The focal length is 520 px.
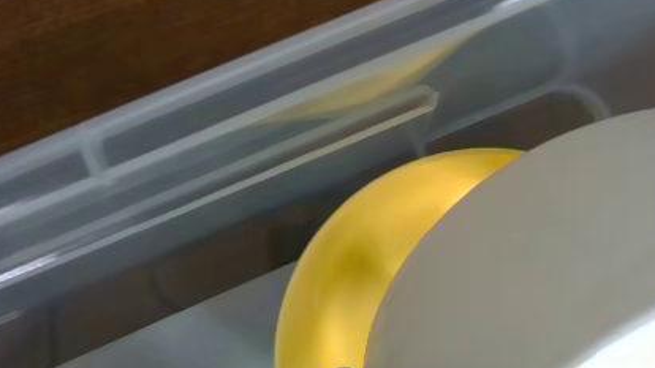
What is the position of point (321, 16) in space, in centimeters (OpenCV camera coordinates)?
(-0.2, -6.6, 20.7)

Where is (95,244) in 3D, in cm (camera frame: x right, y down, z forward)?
(-9.1, 2.4, 20.9)

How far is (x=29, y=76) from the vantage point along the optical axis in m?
0.212

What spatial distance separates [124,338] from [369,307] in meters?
0.105

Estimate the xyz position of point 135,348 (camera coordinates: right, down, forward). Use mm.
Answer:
(-76, 65, 207)

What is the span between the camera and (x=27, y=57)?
0.695 feet

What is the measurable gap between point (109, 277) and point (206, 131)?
6.9 centimetres

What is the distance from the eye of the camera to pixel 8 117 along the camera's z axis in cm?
21.2

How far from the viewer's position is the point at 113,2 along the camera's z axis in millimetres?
211

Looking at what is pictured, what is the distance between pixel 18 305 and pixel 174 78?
0.359ft

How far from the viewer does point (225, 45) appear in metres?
0.208

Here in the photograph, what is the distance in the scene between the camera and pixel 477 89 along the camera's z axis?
204 mm

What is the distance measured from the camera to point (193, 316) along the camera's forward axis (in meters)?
0.206

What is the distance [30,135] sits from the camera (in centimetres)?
21.1

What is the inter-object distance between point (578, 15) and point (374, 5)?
0.083 meters

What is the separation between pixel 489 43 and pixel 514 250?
149 mm

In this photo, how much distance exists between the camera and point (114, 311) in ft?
0.683

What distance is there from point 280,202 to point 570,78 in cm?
12.7
